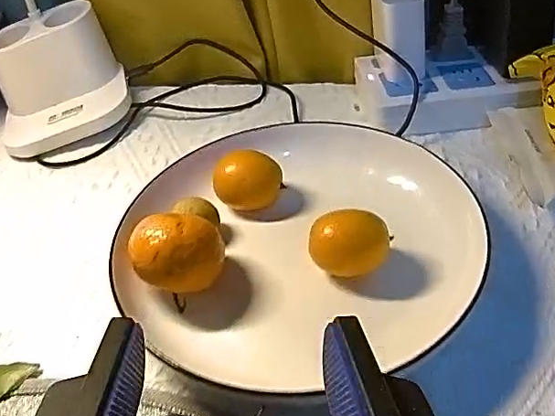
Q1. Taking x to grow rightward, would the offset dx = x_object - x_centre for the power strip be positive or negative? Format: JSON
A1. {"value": "positive"}

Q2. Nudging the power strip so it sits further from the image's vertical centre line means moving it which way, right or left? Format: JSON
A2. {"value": "right"}

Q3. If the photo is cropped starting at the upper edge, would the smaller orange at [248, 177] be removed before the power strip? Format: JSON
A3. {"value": "no"}

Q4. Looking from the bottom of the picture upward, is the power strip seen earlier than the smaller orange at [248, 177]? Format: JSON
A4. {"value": "no"}

